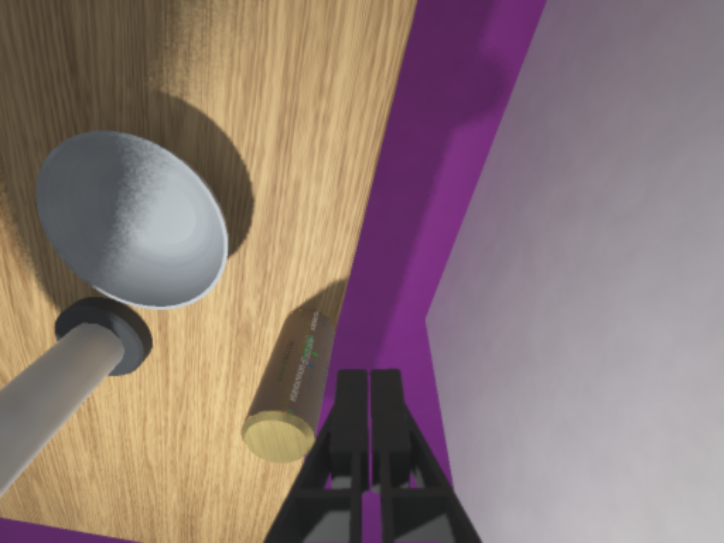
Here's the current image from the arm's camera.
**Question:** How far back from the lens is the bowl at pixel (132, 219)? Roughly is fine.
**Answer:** 33 centimetres

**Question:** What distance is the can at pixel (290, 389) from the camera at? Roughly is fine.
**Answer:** 28 centimetres

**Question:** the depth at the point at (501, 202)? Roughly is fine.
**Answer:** 91 centimetres

